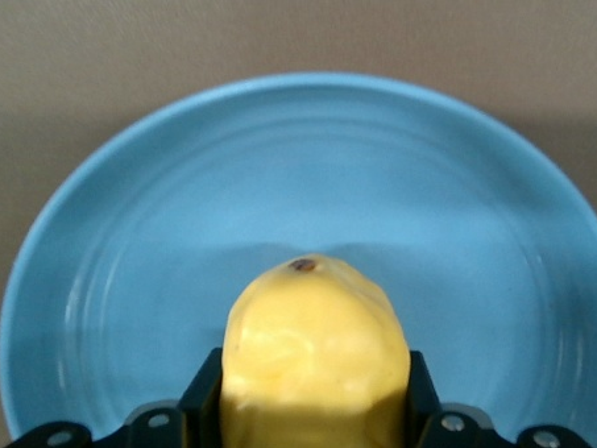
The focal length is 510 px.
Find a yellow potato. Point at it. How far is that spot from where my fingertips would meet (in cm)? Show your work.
Where the fingertips would meet: at (320, 377), depth ~ 16.4 cm
Yellow potato: at (314, 351), depth ~ 12.6 cm
Ahead = object depth - fingertip depth = 12.6 - 16.4 = -3.8 cm
Right of the fingertips ~ 0.1 cm
Down from the fingertips ~ -2.0 cm
Total distance = sqrt(ahead**2 + right**2 + down**2) = sqrt((-3.8)**2 + 0.1**2 + (-2.0)**2) = 4.3 cm
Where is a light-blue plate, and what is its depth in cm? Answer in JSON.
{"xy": [378, 173], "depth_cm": 16.2}
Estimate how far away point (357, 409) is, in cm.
12.4
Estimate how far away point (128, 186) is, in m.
0.153
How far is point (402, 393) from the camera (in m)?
0.131
